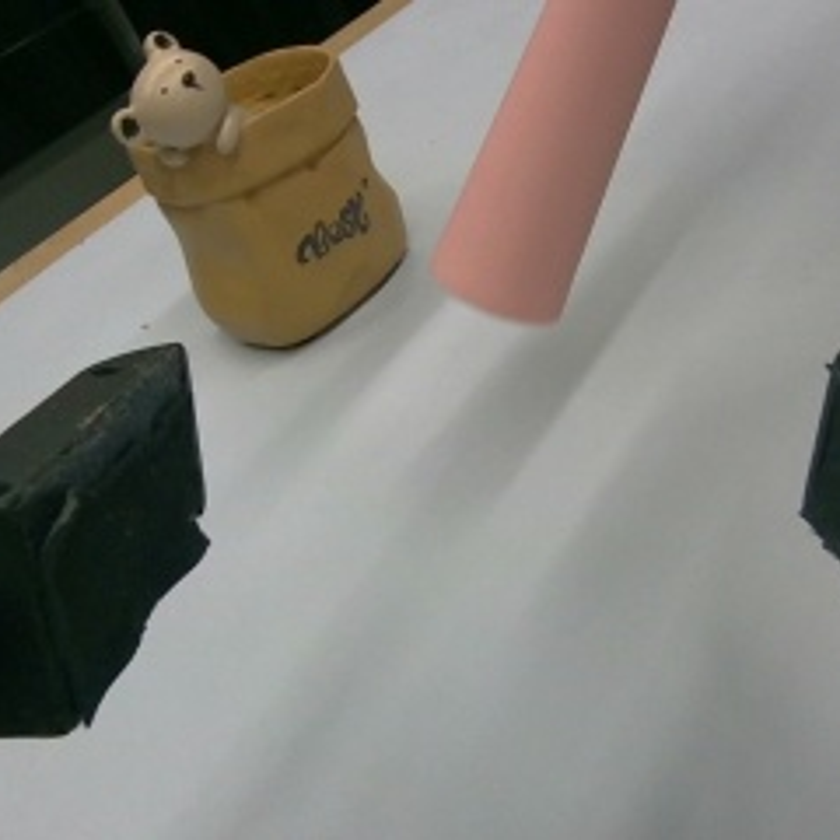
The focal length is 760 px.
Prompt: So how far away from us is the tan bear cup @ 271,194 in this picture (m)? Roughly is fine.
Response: 0.24m

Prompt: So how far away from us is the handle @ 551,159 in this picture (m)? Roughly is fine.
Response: 0.16m

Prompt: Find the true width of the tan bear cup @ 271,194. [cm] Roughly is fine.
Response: 7cm

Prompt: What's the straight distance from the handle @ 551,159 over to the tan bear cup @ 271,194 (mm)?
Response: 117mm

